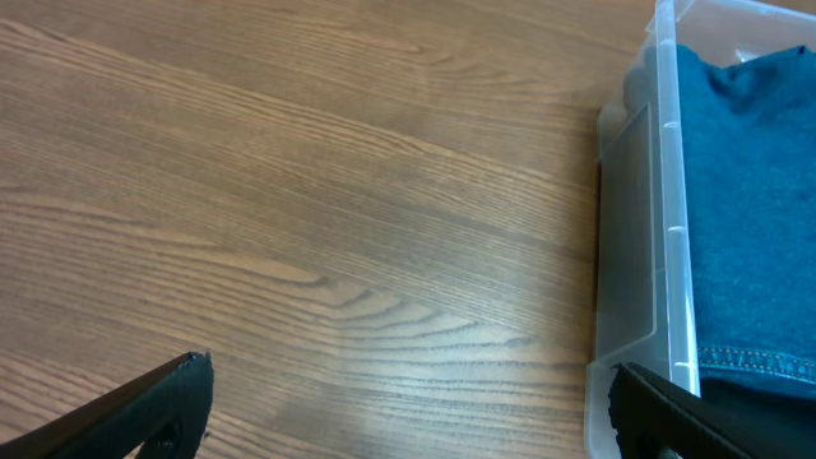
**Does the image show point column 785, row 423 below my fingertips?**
Yes

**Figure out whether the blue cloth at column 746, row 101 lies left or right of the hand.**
Right

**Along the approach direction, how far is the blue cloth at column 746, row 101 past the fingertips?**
28.1 centimetres

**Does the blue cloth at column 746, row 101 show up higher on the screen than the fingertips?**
Yes

